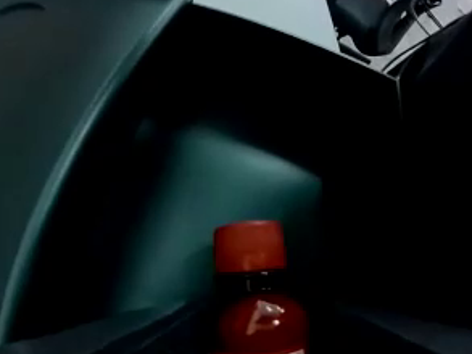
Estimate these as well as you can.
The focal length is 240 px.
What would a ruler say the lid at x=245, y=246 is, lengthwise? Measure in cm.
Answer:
2.5 centimeters.
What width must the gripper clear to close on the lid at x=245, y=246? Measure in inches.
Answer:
0.7 inches.
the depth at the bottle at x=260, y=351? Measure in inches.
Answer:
2.8 inches.
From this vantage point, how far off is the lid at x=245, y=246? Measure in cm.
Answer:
8.4 centimeters.
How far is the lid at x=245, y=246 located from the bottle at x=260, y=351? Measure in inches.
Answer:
1.4 inches.
